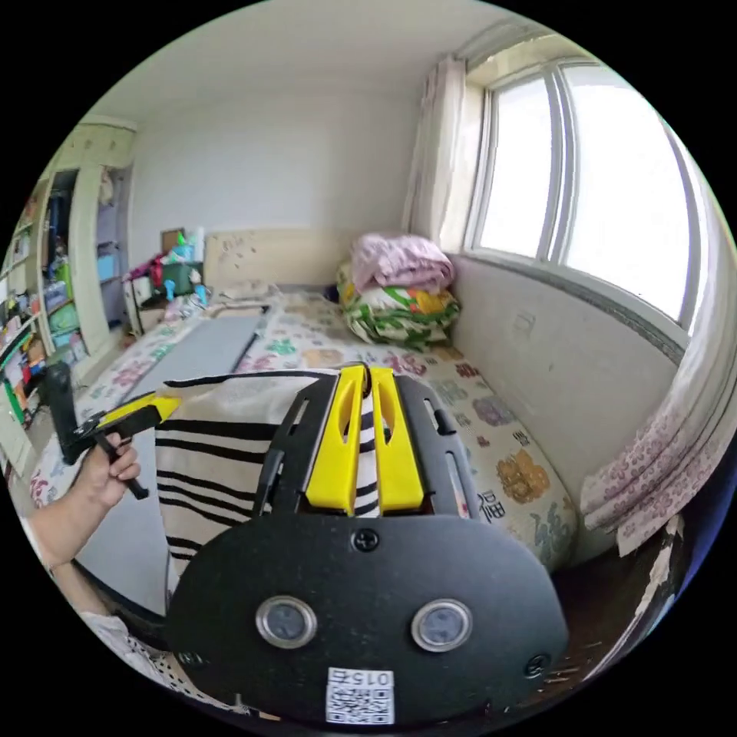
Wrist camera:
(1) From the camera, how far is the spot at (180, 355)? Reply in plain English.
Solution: The spot at (180, 355) is at a depth of 121.6cm.
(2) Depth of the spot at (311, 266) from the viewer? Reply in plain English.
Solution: Seen from the camera, the spot at (311, 266) lies at a depth of 292.0cm.
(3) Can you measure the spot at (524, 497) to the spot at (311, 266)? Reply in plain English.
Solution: Taking depth into account, the spot at (524, 497) and the spot at (311, 266) are 344.5cm apart.
